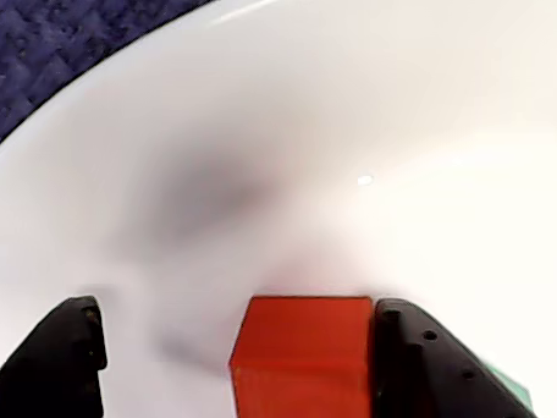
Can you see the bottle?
no

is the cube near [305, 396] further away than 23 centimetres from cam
no

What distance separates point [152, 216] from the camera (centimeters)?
approx. 10.8 centimetres

